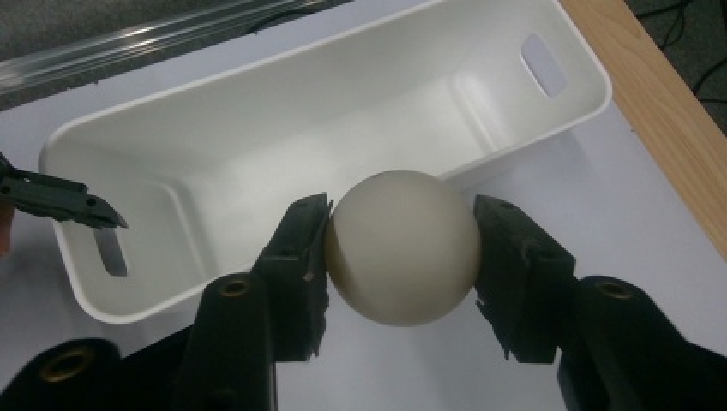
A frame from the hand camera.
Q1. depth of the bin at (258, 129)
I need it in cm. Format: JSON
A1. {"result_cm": 24.4}

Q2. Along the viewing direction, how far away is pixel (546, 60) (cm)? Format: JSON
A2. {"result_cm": 28.9}

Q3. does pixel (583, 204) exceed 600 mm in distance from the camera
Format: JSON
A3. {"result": false}

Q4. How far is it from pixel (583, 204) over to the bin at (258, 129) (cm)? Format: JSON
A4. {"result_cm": 24.6}

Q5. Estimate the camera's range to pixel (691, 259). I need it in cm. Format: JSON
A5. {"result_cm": 27.9}

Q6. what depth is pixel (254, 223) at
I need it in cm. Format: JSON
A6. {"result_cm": 26.1}

